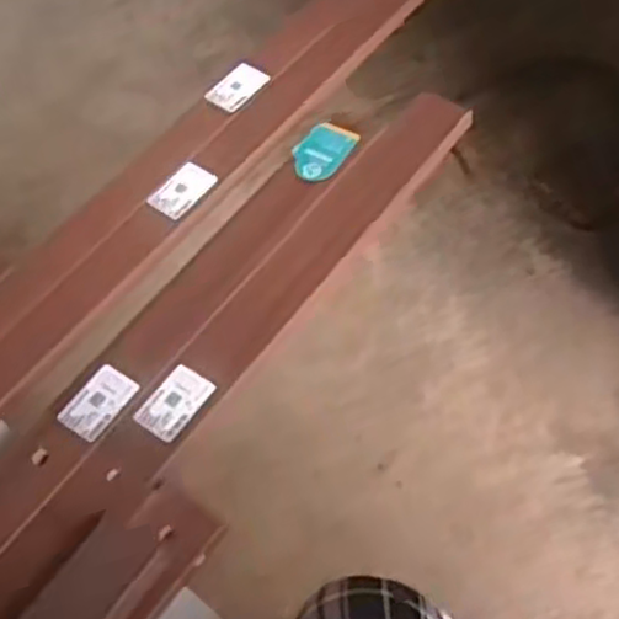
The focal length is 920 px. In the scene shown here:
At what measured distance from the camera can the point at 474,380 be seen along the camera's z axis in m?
1.216

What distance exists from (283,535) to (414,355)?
283mm

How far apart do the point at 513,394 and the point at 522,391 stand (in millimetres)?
12

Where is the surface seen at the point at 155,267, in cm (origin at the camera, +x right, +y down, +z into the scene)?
(-14.1, -3.8, 84.2)

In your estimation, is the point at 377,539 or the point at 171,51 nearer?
the point at 377,539

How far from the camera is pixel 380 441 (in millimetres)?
1159

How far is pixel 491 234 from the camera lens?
1.342 m

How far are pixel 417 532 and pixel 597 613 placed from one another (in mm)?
217

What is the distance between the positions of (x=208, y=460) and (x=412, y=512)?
0.275 m

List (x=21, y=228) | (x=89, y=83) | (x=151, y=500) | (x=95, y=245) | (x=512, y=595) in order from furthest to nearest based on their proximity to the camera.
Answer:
(x=89, y=83) → (x=21, y=228) → (x=512, y=595) → (x=95, y=245) → (x=151, y=500)

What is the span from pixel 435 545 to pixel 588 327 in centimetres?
37.9

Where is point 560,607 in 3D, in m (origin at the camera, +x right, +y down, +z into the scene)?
(0.281, 0.334, 1.037)

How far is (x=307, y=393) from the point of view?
3.906ft

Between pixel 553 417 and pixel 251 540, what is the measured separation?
414mm

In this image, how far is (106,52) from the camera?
164.5 centimetres

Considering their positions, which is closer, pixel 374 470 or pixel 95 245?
pixel 95 245

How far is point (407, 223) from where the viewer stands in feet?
4.509

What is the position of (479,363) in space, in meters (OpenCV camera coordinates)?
(0.227, 0.072, 1.230)

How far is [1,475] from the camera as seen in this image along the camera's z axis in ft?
2.489

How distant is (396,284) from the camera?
4.349 feet

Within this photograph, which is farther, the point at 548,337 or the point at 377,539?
the point at 548,337

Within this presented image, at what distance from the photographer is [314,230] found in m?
0.834

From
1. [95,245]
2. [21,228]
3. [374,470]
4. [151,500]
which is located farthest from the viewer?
[21,228]
